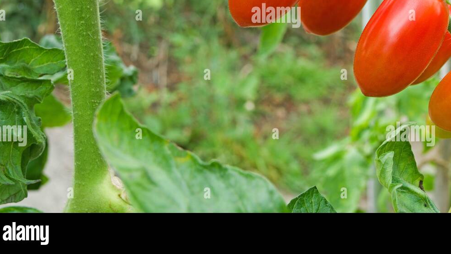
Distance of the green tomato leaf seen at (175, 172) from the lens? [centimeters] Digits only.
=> 29.2
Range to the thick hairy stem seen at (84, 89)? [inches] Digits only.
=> 13.6
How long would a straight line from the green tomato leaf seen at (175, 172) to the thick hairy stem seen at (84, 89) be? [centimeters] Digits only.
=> 7.4
